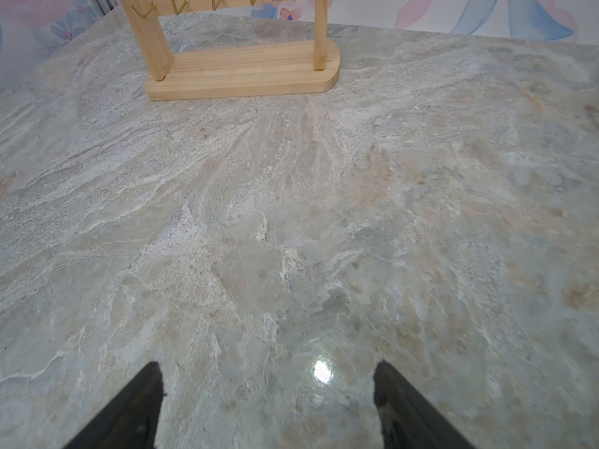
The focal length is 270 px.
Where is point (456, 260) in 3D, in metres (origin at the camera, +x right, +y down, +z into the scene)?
(0.113, 0.024, 0.212)

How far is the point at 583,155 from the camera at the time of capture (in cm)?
25.4

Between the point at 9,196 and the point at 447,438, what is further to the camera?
the point at 9,196

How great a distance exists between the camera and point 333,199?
245mm

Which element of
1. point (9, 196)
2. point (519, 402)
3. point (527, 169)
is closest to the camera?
point (519, 402)

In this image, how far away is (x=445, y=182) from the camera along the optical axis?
0.811ft

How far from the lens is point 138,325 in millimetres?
200

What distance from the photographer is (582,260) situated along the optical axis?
0.209m

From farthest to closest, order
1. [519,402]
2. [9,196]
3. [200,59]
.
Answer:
[200,59], [9,196], [519,402]

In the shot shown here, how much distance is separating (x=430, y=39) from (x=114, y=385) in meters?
0.476

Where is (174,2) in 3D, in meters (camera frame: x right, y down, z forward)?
(-0.136, -0.225, 0.279)

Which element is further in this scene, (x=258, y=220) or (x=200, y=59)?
(x=200, y=59)

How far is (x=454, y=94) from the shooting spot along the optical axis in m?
0.307

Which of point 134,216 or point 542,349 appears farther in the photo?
point 134,216

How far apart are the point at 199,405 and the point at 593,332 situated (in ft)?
0.814

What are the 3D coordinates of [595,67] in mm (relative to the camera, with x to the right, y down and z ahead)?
(299, -150, 309)

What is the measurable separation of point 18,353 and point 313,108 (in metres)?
0.341

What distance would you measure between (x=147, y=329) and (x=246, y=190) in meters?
0.137

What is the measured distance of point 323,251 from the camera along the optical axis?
0.221 m

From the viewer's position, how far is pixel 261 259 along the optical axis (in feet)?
0.726

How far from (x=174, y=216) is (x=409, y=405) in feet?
0.768

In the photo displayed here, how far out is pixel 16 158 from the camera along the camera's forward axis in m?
0.309
